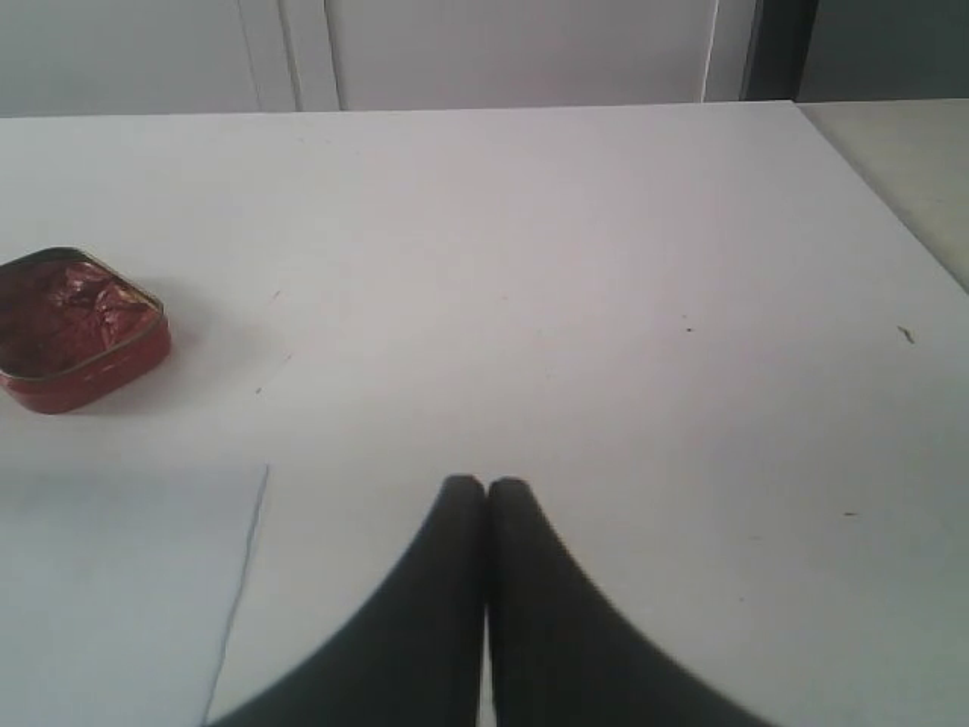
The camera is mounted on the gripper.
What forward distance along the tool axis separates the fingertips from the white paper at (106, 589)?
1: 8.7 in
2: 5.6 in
2
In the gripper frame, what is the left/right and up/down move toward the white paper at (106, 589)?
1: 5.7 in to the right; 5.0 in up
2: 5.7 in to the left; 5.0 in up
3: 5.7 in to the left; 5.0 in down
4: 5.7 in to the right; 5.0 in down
3
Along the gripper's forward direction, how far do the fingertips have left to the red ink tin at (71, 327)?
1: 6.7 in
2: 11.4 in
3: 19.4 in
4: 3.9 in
2
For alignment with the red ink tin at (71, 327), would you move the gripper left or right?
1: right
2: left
2
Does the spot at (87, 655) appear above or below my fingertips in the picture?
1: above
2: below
2
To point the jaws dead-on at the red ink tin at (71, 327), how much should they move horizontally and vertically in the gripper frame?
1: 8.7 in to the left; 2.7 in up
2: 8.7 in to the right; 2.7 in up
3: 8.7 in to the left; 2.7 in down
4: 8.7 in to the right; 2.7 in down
3
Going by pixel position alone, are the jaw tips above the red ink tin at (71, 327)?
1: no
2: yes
1
